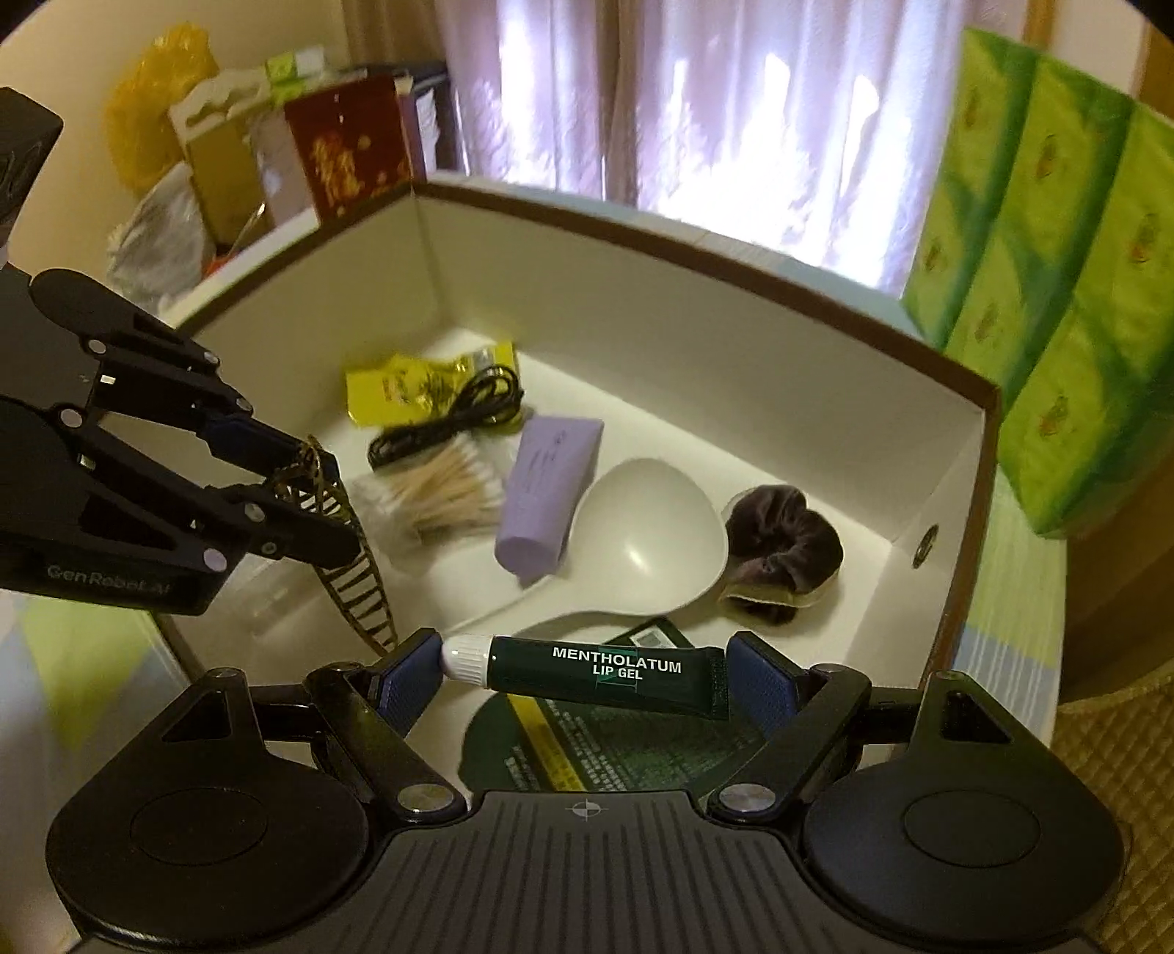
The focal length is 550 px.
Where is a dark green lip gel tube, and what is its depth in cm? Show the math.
Location: (633, 677)
Opposite edges: (584, 702), (587, 644)
Size in pixels = sqrt((587 - 584)^2 + (702 - 644)^2) = 58 px
True size: about 1.5 cm
Distance from the camera = focal length * true size / size in pixels = 550 * 1.5 / 58 = 14.2 cm
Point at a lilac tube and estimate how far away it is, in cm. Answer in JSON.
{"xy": [548, 481], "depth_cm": 26.2}
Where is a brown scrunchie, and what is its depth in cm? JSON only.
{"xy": [789, 551], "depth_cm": 22.2}
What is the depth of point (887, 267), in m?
1.076
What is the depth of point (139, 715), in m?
0.213
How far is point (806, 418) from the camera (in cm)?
24.4
